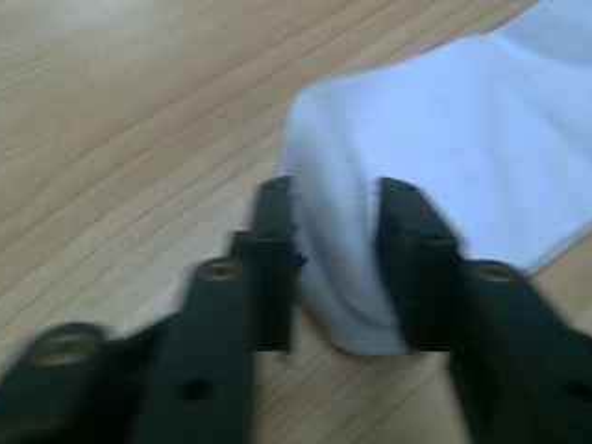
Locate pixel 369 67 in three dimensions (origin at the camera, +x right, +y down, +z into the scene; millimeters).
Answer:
(29, -61, 158)

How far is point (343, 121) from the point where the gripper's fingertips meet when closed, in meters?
0.040

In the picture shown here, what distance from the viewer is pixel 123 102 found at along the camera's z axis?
144 millimetres

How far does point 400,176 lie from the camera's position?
0.123 meters

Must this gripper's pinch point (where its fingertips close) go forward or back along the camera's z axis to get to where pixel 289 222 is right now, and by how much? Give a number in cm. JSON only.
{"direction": "back", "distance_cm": 2.5}

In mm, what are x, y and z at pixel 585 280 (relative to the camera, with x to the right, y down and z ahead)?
(96, 19, 129)

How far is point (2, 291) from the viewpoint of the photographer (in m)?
0.117

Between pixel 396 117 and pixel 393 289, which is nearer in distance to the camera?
pixel 393 289

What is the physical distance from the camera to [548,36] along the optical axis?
0.168 m

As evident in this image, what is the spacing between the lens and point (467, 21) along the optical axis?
17.1cm

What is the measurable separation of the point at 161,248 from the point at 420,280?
0.081m

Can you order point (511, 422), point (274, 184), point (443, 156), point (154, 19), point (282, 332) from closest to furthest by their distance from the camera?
point (511, 422) < point (282, 332) < point (274, 184) < point (443, 156) < point (154, 19)

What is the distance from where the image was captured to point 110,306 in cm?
11.8

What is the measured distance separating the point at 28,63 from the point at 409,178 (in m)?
0.141

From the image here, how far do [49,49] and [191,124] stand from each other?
63 millimetres

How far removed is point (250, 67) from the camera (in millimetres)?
154

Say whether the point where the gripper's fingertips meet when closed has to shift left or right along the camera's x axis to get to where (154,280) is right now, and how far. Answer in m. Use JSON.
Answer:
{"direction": "left", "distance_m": 0.056}

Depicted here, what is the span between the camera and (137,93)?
0.146 m

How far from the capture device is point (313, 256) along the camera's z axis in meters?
0.106

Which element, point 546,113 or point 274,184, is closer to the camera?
point 274,184

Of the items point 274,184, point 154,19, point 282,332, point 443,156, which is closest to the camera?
point 282,332

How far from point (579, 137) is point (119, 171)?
0.541 feet

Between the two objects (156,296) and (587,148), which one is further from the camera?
(587,148)

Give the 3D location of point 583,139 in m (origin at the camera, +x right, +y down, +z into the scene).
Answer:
(0.108, -0.031, 0.146)

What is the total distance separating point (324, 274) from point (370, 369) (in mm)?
34

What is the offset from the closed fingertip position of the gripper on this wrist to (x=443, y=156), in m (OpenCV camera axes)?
(0.035, -0.024, 0.018)

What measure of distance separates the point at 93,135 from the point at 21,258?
0.045m
